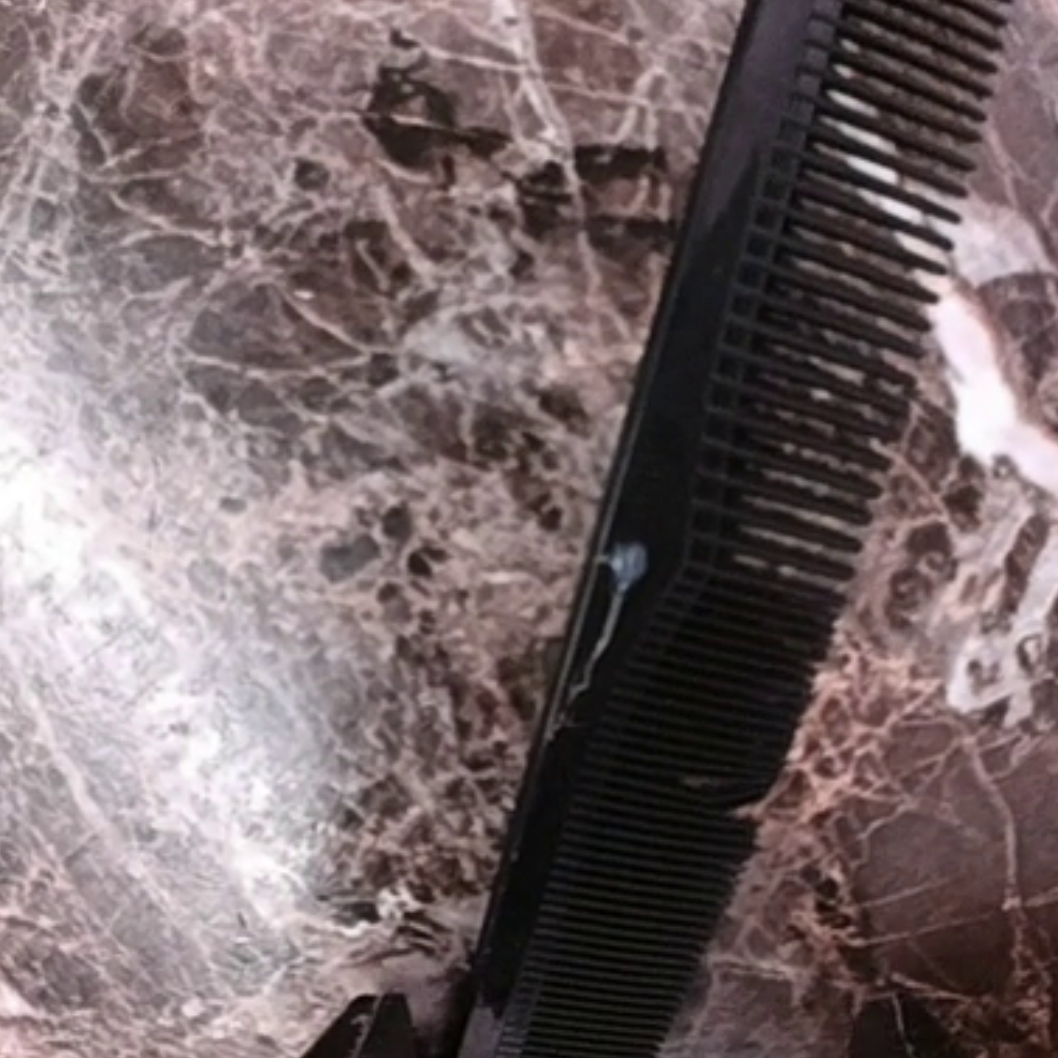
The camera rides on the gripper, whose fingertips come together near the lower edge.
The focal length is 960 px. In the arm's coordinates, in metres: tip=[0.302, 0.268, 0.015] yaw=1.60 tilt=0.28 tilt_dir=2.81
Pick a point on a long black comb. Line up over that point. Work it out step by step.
Long black comb: pixel (773, 399)
Spot straight below the gripper: (631, 1031)
Gap right in the image ~ 0.013 m
Gap up in the image ~ 0.066 m
Image right, in the arm's axes = (cos(yaw), sin(yaw)) = (cos(1.60), sin(1.60)) = (-0.029, 1.000)
Image up, in the arm's axes = (-sin(yaw), cos(yaw)) = (-1.000, -0.029)
Move = gap right * image right + gap up * image up = 0.013 * (-0.029, 1.000) + 0.066 * (-1.000, -0.029) = (-0.066, 0.011) m
New position = tip + move = (0.302, 0.268) + (-0.066, 0.011) = (0.236, 0.279) m
Length of the move = sqrt((-0.066)**2 + 0.011**2) = 0.067 m
Lined up to begin with (within 0.02 m)? 0.067 >= 0.02, so no
